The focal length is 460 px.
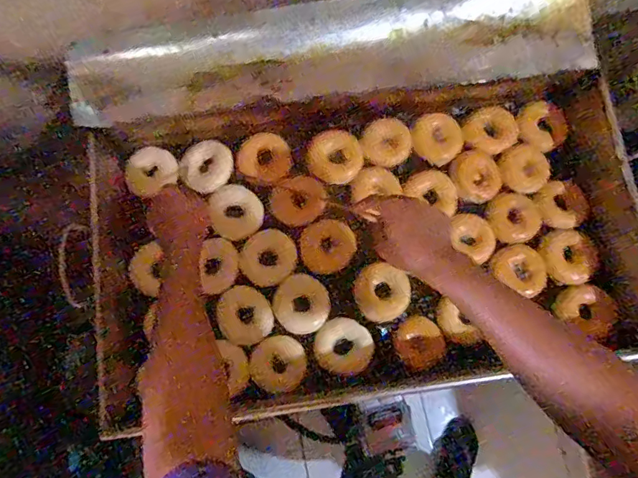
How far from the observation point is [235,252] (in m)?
0.807

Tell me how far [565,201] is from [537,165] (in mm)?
80

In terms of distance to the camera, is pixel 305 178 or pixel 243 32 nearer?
pixel 243 32

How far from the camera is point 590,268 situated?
785 mm

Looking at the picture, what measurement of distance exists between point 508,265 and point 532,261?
1.72 inches

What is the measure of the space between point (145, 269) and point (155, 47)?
1.154 feet

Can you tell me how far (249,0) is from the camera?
2.287ft

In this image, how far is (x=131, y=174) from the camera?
2.560ft

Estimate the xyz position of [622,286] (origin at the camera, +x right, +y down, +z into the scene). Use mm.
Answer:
(496, 78, 751)

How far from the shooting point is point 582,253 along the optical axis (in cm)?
79.4

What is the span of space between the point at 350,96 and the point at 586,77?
38.7cm

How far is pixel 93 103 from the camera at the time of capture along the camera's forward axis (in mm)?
717

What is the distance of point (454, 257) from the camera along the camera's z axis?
813mm

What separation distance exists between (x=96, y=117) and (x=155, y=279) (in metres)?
0.273

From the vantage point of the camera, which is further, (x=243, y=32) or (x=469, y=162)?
(x=469, y=162)

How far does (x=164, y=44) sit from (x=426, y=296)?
1.951 feet

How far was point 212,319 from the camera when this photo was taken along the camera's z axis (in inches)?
30.32

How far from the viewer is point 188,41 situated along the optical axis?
72.2 centimetres

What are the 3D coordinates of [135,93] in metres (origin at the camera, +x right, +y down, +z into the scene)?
(-0.297, -0.235, 0.741)

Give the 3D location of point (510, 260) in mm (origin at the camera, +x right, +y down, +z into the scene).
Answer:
(336, 38, 809)

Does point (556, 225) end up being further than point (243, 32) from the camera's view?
Yes
